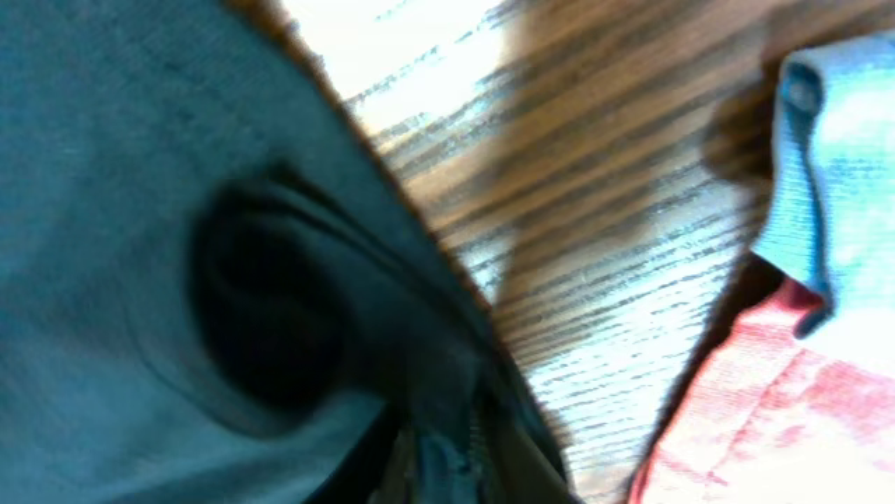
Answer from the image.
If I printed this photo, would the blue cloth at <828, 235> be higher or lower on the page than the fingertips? higher
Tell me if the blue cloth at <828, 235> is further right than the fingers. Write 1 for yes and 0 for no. 1
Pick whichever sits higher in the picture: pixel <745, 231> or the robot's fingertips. pixel <745, 231>
